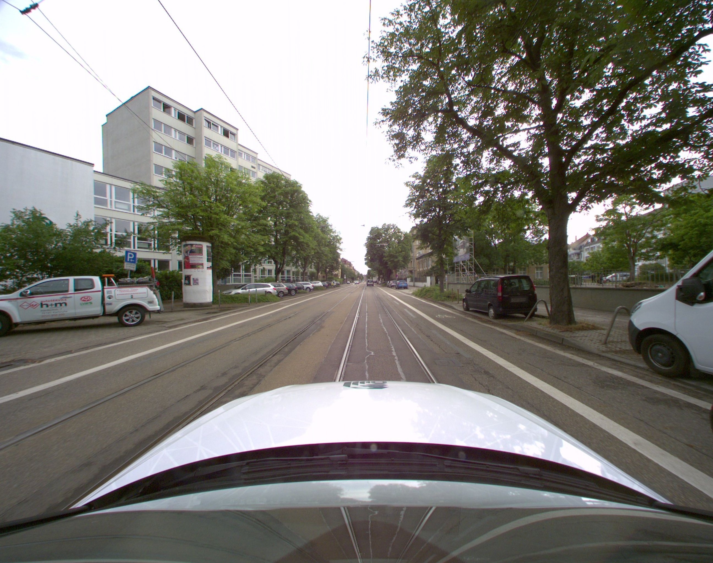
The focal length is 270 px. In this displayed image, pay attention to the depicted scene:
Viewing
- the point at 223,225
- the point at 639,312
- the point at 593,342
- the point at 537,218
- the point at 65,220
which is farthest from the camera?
the point at 65,220

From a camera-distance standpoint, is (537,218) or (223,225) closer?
(537,218)

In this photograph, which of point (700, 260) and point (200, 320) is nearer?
point (700, 260)

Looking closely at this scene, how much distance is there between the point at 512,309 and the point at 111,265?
20.1 meters

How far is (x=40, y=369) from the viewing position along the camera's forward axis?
505 centimetres

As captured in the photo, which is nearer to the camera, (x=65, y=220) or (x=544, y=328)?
(x=544, y=328)

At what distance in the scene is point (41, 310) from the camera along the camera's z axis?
8.29m

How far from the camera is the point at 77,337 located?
7.94m

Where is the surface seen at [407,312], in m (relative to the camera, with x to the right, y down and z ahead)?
(2.22, 1.54, 12.88)

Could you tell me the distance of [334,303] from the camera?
18403 millimetres

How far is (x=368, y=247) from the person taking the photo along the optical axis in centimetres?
6679

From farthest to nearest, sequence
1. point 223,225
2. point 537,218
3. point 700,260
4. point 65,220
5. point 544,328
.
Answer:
point 65,220
point 223,225
point 537,218
point 544,328
point 700,260

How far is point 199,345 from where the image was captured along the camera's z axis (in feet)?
22.0

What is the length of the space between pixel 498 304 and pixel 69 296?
15168 millimetres

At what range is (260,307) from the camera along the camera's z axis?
17.1 meters

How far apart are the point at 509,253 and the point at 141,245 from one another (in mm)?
48385

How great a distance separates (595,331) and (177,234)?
23.6 meters

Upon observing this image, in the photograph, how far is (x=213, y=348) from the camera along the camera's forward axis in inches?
248

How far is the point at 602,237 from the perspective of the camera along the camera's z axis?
38.7 m

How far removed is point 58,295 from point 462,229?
66.5 ft

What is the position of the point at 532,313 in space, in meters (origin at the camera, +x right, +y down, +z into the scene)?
(6.89, 1.35, 10.76)

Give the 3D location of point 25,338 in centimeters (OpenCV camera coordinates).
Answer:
(-975, 169, 774)

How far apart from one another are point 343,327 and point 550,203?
7360mm
